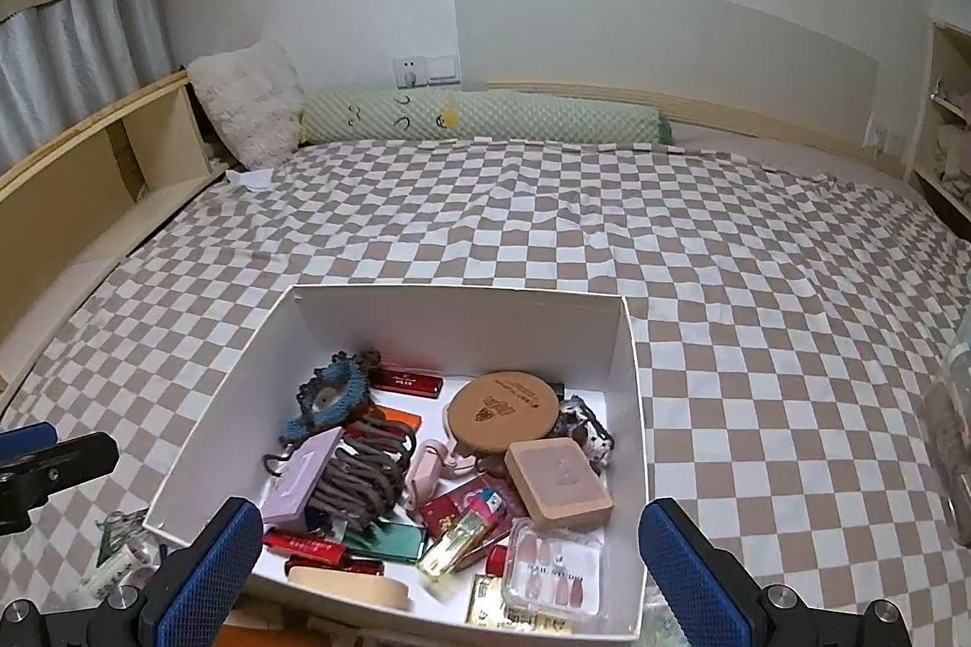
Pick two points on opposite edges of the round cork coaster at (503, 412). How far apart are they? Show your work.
Real span ≈ 10.0 cm
Edge pixels: (448, 432), (553, 390)
Apparent span = √((553 − 448)² + (432 − 390)²) = 113 px
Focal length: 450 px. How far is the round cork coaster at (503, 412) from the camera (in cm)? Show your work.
Distance from the camera = focal length × real span / apparent span = 450 × 10.0 / 113 = 39.8 cm
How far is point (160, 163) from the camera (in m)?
0.860
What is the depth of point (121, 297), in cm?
60.4
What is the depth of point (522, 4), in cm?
77.2
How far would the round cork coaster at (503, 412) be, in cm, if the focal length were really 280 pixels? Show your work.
Distance from the camera = focal length × real span / apparent span = 280 × 10.0 / 113 = 24.8 cm
